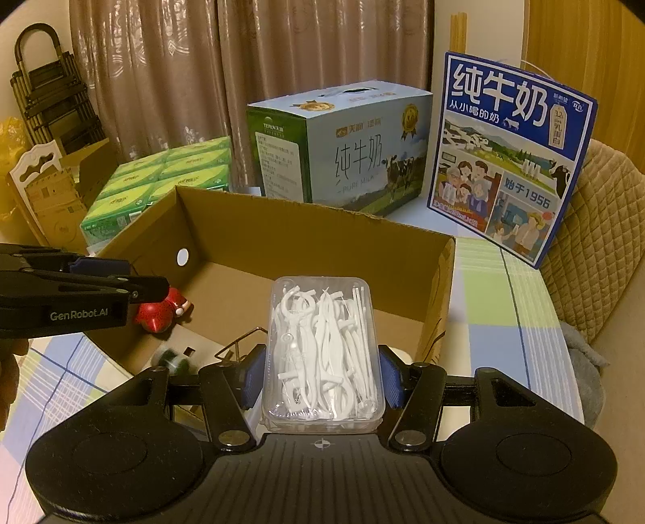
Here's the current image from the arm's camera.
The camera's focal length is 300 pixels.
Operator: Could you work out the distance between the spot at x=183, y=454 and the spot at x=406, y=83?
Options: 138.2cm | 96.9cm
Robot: 138.2cm
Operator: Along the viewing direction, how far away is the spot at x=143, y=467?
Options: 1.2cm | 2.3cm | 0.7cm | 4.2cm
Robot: 4.2cm
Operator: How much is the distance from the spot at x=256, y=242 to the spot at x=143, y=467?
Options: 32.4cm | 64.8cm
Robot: 32.4cm
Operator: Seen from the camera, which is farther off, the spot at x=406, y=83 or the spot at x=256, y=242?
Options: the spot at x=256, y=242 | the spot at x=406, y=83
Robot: the spot at x=406, y=83
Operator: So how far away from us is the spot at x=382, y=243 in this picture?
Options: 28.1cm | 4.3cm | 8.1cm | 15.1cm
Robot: 28.1cm
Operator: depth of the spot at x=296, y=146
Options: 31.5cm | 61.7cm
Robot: 31.5cm
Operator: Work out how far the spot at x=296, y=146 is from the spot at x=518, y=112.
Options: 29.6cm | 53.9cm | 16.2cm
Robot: 29.6cm
